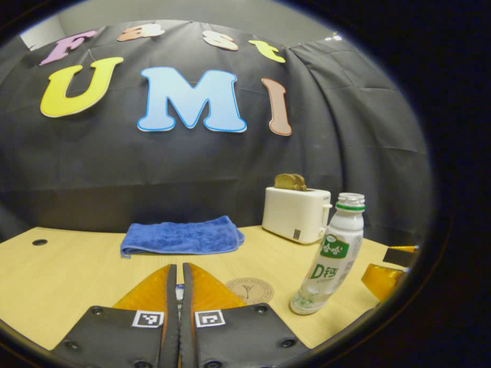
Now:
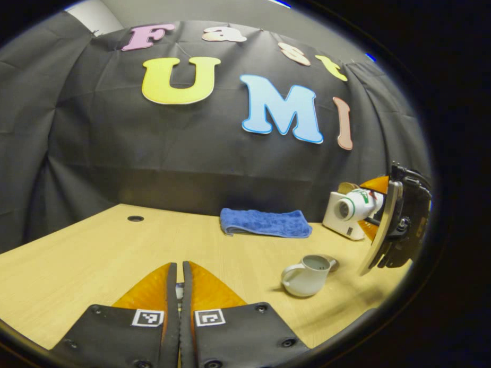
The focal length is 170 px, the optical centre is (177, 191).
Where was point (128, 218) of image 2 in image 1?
[33, 243]
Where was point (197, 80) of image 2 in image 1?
[91, 84]
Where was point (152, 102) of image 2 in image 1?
[46, 116]
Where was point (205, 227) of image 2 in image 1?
[104, 248]
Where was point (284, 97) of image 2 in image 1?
[194, 85]
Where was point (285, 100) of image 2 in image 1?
[194, 88]
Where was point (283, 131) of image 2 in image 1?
[191, 124]
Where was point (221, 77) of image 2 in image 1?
[121, 76]
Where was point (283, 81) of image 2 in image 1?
[195, 68]
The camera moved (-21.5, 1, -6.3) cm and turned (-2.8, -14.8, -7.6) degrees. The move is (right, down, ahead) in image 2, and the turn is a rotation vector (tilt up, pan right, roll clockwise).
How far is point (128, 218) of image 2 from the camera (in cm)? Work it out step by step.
Match in image 1: (33, 243)
Lens distortion: too large to triangulate
Depth ≈ 58.3 cm
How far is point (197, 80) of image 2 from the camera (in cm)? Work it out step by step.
Match in image 1: (91, 84)
Lens distortion: too large to triangulate
Depth ≈ 57.3 cm
